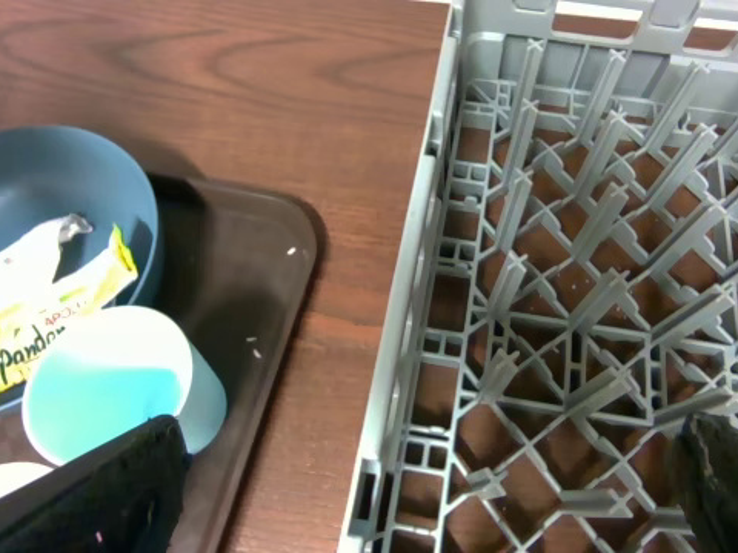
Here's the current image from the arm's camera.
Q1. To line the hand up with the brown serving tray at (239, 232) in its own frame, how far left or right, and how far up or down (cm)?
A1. Left by 13.5 centimeters, down by 5.3 centimeters.

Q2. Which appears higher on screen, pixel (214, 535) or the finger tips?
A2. The finger tips.

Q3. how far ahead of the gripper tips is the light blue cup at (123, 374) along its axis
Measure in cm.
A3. 15.0 centimeters.

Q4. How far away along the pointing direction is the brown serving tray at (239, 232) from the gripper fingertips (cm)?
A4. 27.2 centimeters.

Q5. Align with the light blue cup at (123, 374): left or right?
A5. Left.

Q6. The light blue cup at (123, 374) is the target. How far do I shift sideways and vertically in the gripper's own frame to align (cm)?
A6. Left by 16.3 centimeters, down by 9.0 centimeters.

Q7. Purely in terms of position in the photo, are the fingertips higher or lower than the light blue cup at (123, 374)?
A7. Lower.

